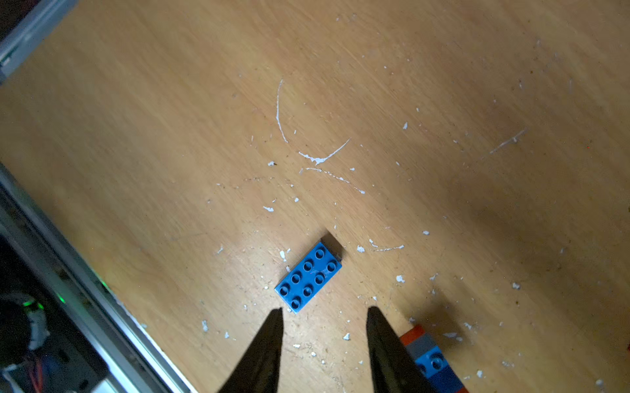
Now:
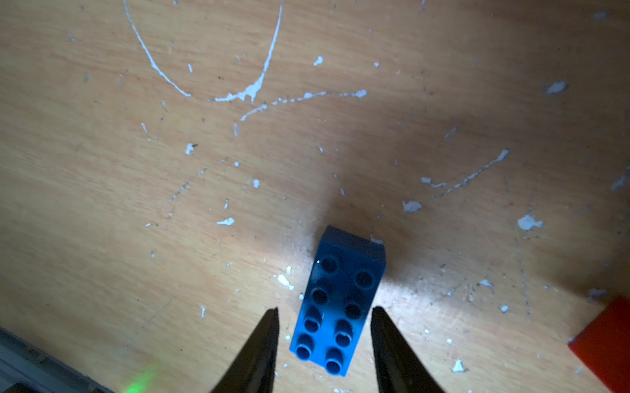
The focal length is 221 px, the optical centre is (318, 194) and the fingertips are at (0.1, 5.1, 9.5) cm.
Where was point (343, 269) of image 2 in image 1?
[324, 259]
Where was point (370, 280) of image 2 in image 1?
[333, 269]
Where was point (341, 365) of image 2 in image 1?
[299, 305]
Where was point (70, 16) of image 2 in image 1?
[246, 66]
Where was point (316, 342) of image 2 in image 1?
[291, 289]
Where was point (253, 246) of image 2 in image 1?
[276, 228]
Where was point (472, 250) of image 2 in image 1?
[375, 280]
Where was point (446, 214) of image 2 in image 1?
[372, 259]
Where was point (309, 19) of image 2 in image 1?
[357, 152]
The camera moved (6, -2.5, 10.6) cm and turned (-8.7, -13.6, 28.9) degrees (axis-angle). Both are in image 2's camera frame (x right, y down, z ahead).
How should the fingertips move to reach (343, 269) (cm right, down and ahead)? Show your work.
Same point in image 1: (324, 259)
Lens distortion: small
Corrected for the turn = (324, 259) rotated by (8.7, 13.6, -28.9) degrees = (398, 203)
Disparity in y = 203 - 269 = -66 px
Pixels from centre = 203 - 194 = 9 px
Depth = (focal length · move down - pixels from centre · move ahead) / disparity = (221 · (-2.5) - 9 · 10.6) / (-66) = (-552.5 - 95.4) / (-66) = -647.9 / (-66) = 9.8 cm
Right of the camera ≈ 1.1 cm
Down from the camera ≈ 3.1 cm
Offset = (right, down, depth) - fingertips = (1.1, 3.1, 9.8) - (0.1, 5.1, 9.5) = (1.0, -2.0, 0.3) cm
Between the fingers? maybe
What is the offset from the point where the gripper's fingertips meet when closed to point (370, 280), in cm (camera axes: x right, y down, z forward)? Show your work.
Same point in image 1: (333, 269)
Lens distortion: small
Corrected for the turn = (333, 269) rotated by (8.7, 13.6, -28.9) degrees = (412, 208)
Disparity in y = 208 - 280 = -72 px
Pixels from centre = 208 - 194 = 14 px
Depth = (focal length · move down - pixels from centre · move ahead) / disparity = (221 · (-2.5) - 14 · 10.6) / (-72) = (-552.5 - 148.4) / (-72) = -700.9 / (-72) = 9.7 cm
Right of the camera ≈ 2.3 cm
Down from the camera ≈ 3.5 cm
Offset = (right, down, depth) - fingertips = (2.3, 3.5, 9.7) - (0.1, 5.1, 9.5) = (2.2, -1.6, 0.2) cm
Between the fingers? maybe
